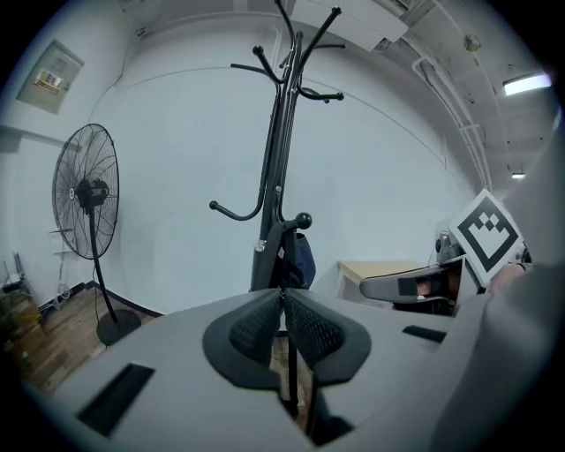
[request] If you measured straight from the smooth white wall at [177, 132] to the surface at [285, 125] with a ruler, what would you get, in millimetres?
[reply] 976 mm
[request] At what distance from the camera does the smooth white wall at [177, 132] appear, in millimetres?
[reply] It's roughly 698 mm from the lens.
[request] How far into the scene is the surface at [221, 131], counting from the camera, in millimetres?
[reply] I'd say 751 mm.
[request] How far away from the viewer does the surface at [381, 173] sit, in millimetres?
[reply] 1013 mm, roughly.
